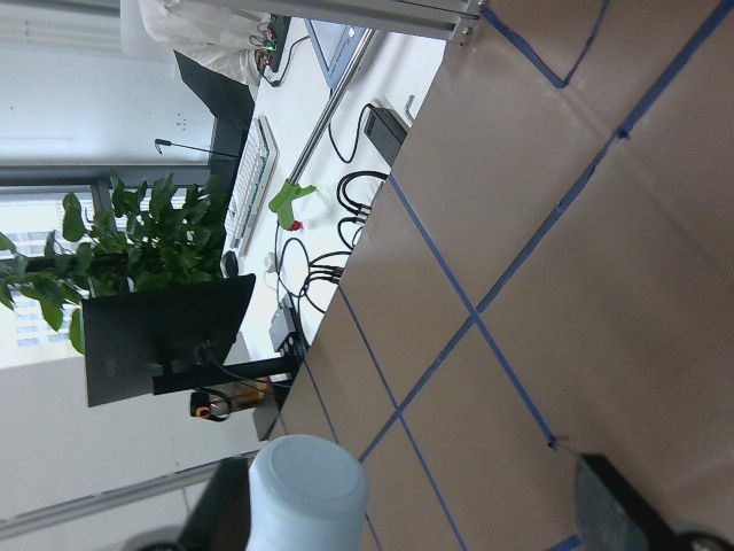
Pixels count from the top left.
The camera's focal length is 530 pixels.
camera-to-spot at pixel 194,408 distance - 1.4 m.
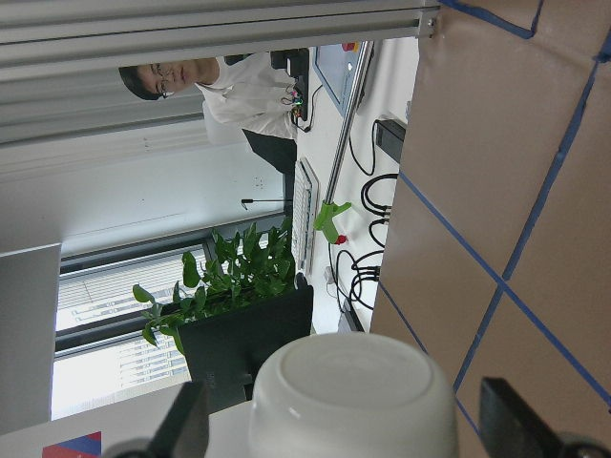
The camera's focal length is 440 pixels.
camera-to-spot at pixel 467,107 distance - 0.5 m.
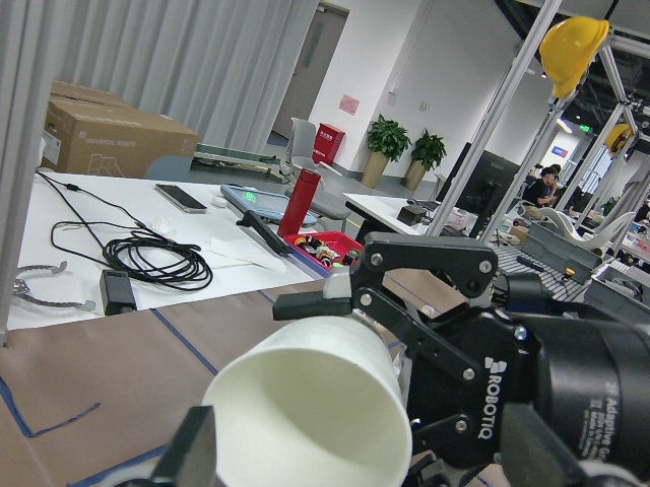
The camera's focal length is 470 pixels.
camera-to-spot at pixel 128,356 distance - 0.6 m.
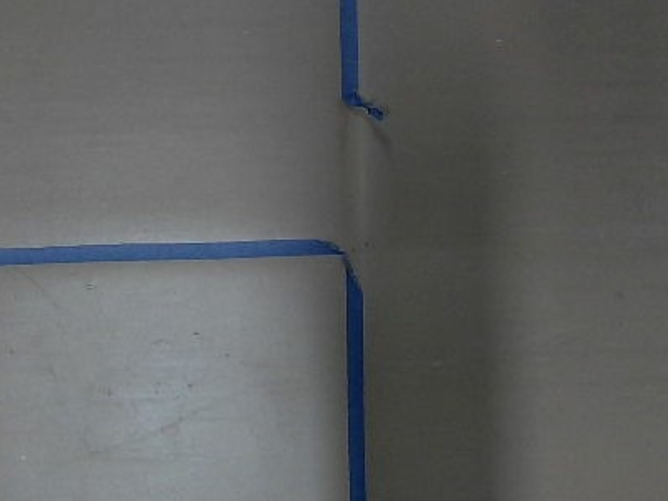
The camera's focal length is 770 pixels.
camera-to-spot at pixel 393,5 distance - 0.4 m.
